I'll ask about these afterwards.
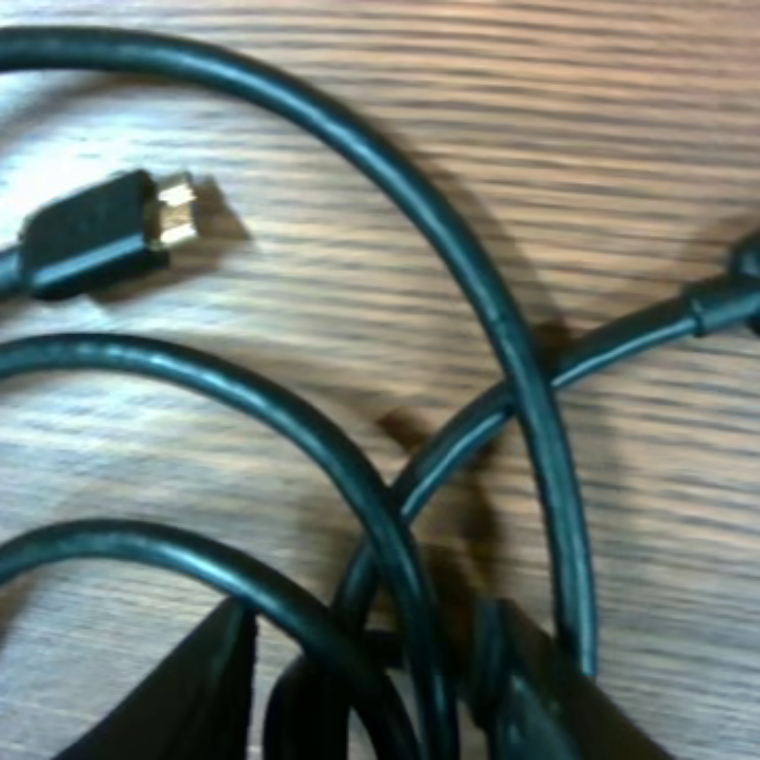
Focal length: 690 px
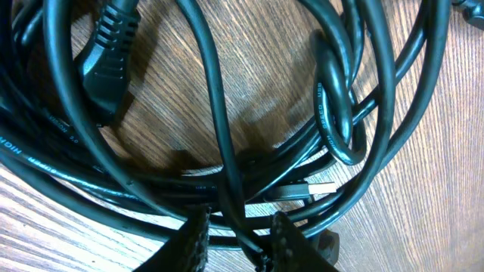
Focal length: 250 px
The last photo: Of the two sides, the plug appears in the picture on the left.
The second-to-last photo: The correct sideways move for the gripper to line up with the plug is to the left.
